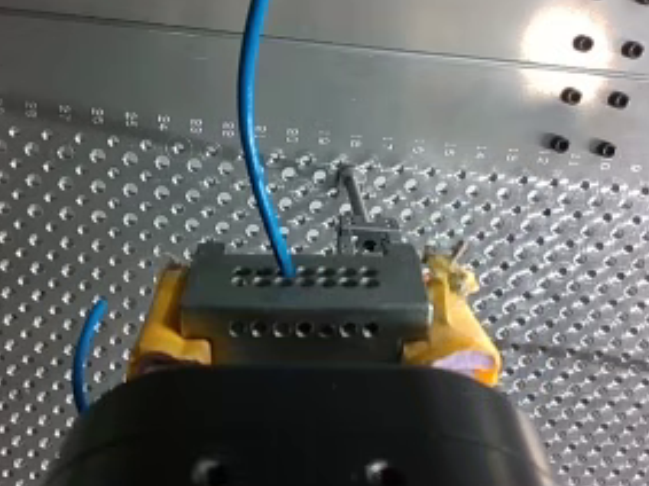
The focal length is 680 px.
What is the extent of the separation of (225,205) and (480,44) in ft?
0.607

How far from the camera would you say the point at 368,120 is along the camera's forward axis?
1.408 ft

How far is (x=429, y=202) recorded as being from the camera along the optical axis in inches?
17.79

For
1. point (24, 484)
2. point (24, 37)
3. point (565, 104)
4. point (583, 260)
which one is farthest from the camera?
point (24, 484)

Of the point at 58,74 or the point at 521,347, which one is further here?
the point at 521,347

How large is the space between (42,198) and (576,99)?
1.115 feet

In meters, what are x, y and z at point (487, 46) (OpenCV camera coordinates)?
(0.097, -0.117, 0.417)

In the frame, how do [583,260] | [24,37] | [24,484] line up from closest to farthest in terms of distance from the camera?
1. [24,37]
2. [583,260]
3. [24,484]

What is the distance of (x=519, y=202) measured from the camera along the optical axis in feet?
1.492

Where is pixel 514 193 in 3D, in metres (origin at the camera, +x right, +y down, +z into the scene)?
(0.124, -0.032, 0.452)

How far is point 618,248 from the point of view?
18.51 inches

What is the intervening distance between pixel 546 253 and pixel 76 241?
12.35 inches

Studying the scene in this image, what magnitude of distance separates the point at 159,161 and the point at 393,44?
6.34 inches

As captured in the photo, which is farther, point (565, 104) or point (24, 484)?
point (24, 484)

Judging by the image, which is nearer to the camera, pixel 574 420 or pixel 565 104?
pixel 565 104

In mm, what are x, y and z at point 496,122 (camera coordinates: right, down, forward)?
(107, -75, 434)

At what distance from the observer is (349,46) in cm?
41.4

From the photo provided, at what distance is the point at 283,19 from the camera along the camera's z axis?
0.404 m

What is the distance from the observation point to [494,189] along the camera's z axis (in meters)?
0.450

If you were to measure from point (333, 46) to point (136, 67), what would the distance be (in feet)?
0.389

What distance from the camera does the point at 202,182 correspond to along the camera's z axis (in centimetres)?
43.8

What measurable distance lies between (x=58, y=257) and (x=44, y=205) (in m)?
0.037

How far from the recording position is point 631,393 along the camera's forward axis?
514 millimetres
